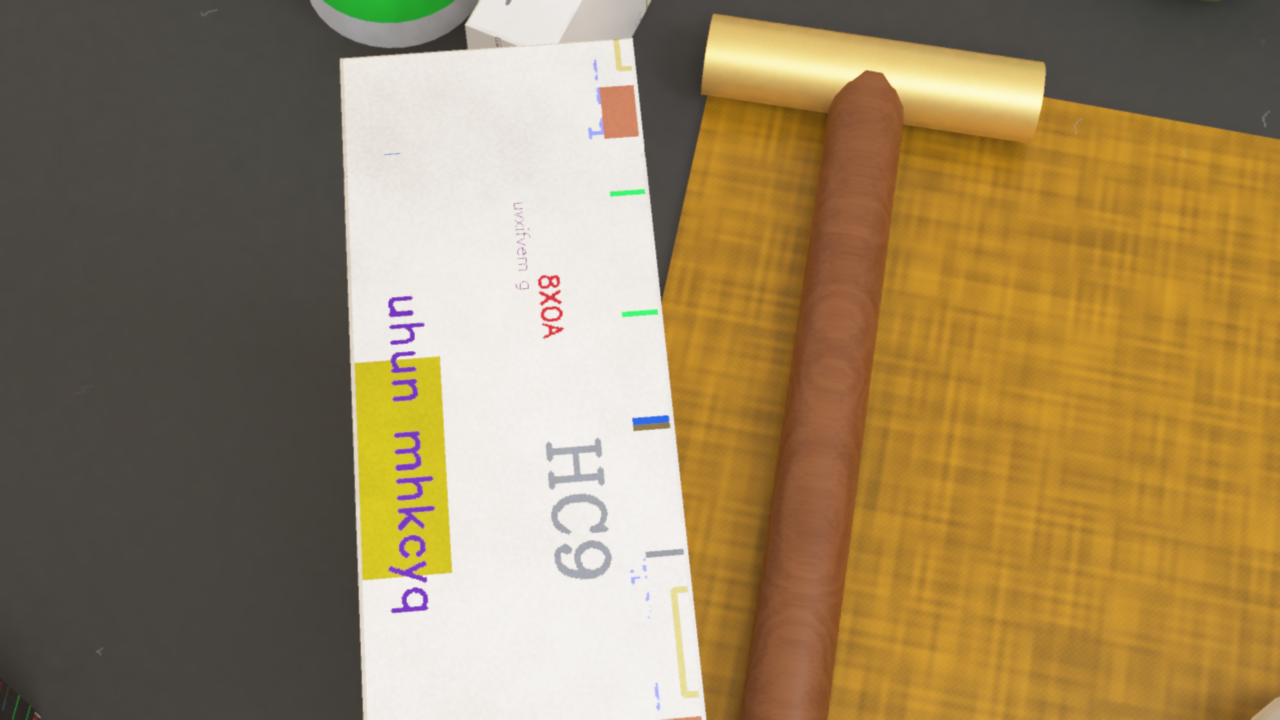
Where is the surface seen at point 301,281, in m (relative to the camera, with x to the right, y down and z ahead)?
(-0.109, -0.025, 0.631)

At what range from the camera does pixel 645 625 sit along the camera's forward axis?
357 millimetres

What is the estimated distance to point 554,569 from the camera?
0.361 metres

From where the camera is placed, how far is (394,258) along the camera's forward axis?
38.7 centimetres

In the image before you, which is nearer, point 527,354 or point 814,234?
point 527,354

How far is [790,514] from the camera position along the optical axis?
574 mm

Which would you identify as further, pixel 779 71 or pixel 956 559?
pixel 779 71

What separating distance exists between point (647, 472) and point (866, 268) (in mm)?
253

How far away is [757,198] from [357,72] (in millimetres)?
259

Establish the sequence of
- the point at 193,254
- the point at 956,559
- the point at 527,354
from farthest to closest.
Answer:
the point at 193,254, the point at 956,559, the point at 527,354

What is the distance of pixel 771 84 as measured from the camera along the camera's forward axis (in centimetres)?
63.9

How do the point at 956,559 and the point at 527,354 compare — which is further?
the point at 956,559

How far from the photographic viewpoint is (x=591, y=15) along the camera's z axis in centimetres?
60.8

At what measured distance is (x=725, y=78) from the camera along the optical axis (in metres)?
0.640

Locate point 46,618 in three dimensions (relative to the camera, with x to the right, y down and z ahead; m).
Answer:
(-0.178, 0.077, 0.584)

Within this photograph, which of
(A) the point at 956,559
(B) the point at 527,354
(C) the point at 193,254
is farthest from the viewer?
(C) the point at 193,254

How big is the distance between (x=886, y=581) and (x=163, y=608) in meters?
0.218

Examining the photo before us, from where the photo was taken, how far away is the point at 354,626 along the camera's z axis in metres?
0.584

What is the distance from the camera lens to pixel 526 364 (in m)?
0.378

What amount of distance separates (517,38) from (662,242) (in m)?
0.091

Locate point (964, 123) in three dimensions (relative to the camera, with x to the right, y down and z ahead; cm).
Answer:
(10.6, -7.7, 63.9)

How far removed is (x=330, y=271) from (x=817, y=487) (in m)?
0.176

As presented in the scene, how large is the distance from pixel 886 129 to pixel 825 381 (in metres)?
0.092
